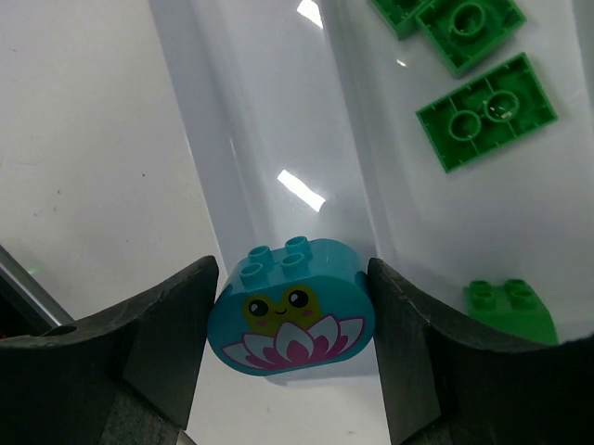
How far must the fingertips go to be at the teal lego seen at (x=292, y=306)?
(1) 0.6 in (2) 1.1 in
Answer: (2)
